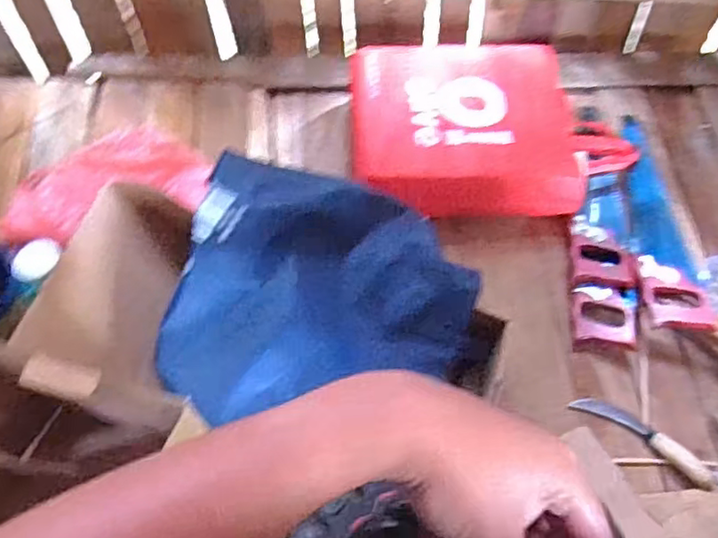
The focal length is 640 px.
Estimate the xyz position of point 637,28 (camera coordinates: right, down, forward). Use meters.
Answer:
(0.574, -0.496, 1.283)

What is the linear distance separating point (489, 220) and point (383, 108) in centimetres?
24.9

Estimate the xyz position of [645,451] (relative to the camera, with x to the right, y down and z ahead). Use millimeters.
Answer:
(390, 249, 846)

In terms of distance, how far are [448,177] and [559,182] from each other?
17.9 cm

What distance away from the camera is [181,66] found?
1201 mm

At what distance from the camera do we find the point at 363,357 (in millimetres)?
791

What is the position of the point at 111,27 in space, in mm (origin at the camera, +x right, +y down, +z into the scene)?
(-480, -470, 1288)

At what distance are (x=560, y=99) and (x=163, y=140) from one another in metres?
0.66

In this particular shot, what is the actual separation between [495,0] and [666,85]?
1.221 feet

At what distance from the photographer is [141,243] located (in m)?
0.84

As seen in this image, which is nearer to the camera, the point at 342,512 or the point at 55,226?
the point at 342,512

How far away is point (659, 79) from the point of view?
1.23 meters

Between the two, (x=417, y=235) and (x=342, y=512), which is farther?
(x=417, y=235)

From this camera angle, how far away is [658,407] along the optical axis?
0.89 metres

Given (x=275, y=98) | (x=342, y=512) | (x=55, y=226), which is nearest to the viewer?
(x=342, y=512)

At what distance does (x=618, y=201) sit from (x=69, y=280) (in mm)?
816

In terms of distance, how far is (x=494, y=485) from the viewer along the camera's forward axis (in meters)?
0.30

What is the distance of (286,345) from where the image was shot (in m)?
0.77

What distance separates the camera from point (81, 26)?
1282 millimetres

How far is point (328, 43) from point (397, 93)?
14.12 inches

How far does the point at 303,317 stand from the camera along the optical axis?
0.79 m

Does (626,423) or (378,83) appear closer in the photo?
(626,423)

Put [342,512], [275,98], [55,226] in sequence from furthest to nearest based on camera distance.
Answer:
[275,98] → [55,226] → [342,512]
